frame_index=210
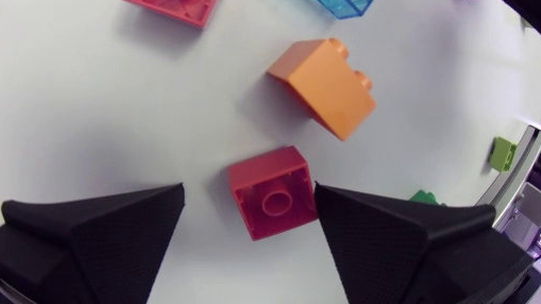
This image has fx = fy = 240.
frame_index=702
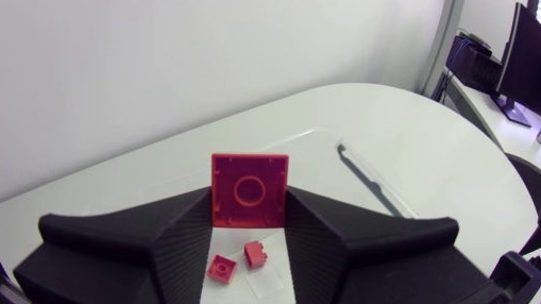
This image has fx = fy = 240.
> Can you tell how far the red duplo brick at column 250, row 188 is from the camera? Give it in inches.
4.0 inches
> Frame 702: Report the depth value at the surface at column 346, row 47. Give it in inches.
26.9 inches
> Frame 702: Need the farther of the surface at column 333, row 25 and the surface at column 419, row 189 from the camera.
The surface at column 333, row 25
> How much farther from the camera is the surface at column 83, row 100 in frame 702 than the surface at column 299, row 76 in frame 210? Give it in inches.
10.0 inches
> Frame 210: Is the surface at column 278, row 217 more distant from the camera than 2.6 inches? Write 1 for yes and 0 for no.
1
